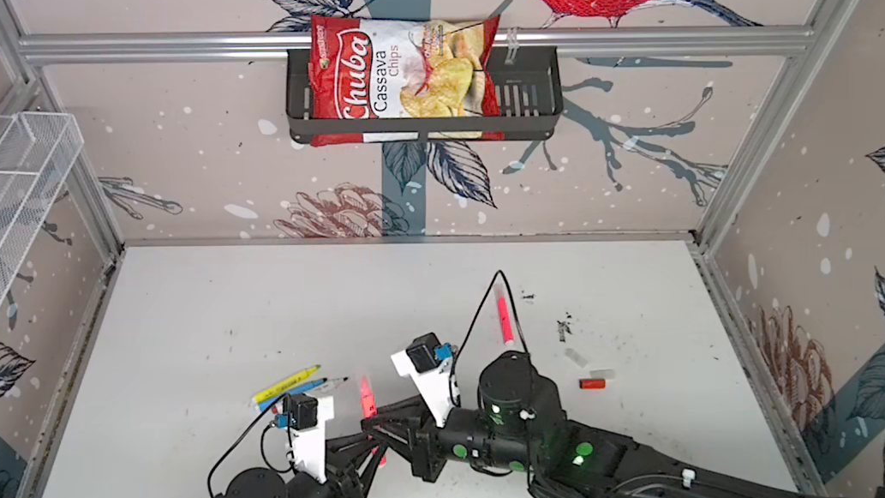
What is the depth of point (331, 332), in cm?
109.3
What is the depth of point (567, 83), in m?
1.034
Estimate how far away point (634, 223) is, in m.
1.251
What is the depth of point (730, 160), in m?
1.131
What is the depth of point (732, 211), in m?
1.192
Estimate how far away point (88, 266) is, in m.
1.233
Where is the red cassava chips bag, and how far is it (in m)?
(359, 67), 0.891 m
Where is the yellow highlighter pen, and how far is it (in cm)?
(299, 376), 102.4 cm
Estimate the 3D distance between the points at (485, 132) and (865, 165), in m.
0.513
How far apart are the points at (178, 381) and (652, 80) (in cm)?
92.7
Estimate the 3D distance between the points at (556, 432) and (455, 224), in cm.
70.9
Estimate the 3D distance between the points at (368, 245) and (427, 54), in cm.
48.0
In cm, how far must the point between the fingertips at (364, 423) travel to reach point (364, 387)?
5.2
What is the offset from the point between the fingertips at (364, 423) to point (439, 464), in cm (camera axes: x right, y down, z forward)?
8.2, 3.3, -5.6
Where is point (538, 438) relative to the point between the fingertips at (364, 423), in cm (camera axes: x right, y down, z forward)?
16.6, -1.6, -14.6
